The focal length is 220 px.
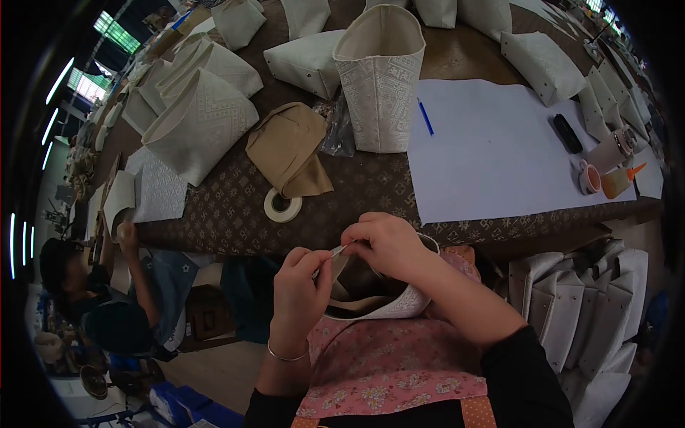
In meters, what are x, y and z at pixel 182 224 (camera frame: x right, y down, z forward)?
(-0.432, 0.018, 0.463)

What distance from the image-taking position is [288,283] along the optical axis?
24.9 cm

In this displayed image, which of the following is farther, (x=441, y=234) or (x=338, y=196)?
(x=338, y=196)

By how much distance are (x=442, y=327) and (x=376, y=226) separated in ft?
0.844

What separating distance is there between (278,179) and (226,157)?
0.208 metres

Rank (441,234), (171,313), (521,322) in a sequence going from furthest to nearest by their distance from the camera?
(171,313)
(441,234)
(521,322)

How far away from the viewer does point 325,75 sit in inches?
14.44

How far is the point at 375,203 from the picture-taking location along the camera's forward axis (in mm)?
381

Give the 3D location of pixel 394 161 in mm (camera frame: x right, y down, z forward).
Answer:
(92, -104, 394)

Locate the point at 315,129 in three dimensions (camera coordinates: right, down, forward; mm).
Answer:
(-52, -154, 356)

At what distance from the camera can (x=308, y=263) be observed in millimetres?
267

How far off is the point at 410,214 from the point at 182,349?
1.165m

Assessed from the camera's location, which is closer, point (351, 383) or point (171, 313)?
point (351, 383)

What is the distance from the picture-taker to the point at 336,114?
0.406 meters

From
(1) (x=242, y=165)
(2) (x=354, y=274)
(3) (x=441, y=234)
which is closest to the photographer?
(3) (x=441, y=234)

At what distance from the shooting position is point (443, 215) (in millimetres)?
350

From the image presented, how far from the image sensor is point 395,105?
0.280 meters

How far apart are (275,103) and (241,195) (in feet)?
0.845

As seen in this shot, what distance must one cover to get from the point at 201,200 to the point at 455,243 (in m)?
0.577

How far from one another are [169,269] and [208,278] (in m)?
0.599

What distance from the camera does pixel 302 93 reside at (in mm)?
473

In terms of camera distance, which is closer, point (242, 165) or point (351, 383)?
point (351, 383)

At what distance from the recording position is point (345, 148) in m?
0.404
